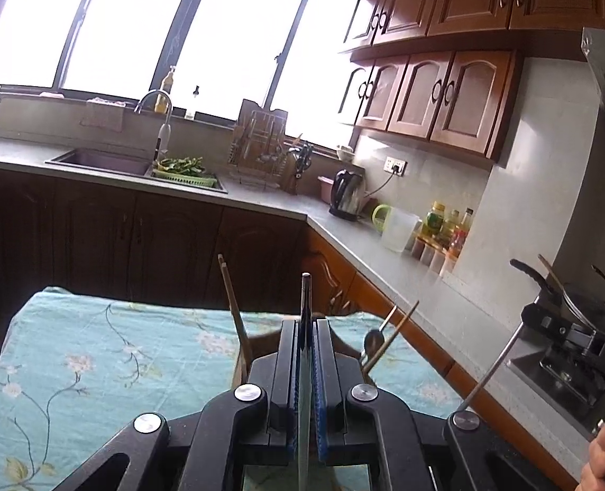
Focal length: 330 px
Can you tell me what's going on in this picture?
A black gripper points toward a cloth-covered table with utensils on it, in a kitchen with dark wooden cupboards, a long counter and bright windows.
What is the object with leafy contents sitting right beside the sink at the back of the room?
It is a green basket holding leafy green vegetables.
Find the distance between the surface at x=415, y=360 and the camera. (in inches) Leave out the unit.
24.8
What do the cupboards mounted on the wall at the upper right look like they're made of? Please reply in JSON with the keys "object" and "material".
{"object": "wall cupboards", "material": "wood"}
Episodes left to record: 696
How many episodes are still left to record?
696 episodes
